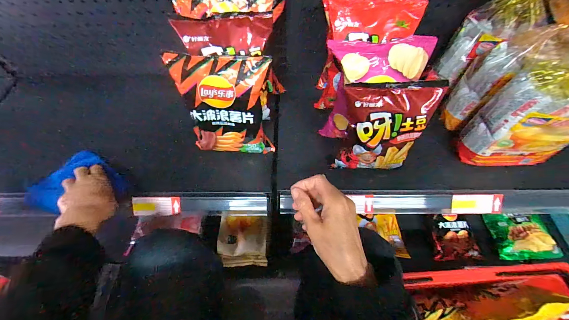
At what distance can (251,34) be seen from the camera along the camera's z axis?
426mm

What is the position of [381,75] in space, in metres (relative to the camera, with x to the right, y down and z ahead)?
(0.157, -0.137, 0.407)

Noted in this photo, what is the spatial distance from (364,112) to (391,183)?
0.386 m

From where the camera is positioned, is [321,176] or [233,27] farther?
[233,27]

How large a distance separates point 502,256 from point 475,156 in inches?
16.34

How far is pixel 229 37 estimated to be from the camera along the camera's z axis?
0.425m

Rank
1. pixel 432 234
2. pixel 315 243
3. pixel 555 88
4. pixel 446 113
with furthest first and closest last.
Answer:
pixel 432 234 > pixel 446 113 > pixel 555 88 > pixel 315 243

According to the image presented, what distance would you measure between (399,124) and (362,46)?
5.41 inches

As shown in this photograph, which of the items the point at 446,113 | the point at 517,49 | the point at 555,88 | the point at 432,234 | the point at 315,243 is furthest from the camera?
the point at 432,234

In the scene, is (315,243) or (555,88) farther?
(555,88)

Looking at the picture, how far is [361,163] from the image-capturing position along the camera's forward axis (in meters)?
0.454

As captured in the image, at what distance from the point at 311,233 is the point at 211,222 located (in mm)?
459

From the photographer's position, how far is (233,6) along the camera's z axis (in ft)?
1.516

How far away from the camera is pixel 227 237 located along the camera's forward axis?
683 mm

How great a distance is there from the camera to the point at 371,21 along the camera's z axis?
454 millimetres

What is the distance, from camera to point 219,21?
418 millimetres

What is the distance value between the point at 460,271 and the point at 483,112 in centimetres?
41.7

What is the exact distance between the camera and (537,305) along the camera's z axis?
1.575ft

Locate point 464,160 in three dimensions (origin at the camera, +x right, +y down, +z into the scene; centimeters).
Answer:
(35.1, 0.1, 49.0)

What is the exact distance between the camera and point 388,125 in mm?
391

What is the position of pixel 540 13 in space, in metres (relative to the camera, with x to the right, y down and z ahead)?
(0.444, -0.255, 0.436)

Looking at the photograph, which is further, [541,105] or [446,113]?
[446,113]

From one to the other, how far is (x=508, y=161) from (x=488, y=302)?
0.949 ft
